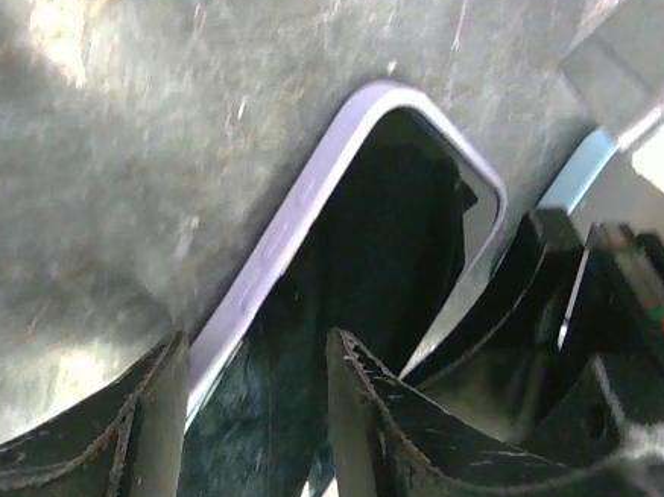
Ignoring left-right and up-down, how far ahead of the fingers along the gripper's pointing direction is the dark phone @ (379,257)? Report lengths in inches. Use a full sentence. Measured along the approach axis, the fingertips are short of the dark phone @ (379,257) by 1.2in.
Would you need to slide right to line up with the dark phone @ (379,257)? Yes.
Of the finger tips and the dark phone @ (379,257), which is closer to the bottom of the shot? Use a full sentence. The finger tips are nearer the bottom of the shot than the dark phone @ (379,257).
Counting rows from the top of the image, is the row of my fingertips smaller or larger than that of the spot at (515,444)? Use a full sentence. The row number is smaller for the fingertips.
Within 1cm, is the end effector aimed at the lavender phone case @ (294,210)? No.
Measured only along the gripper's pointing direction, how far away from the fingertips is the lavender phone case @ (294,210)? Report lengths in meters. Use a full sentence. The axial distance from the jaws to the lavender phone case @ (294,210) is 0.027m.
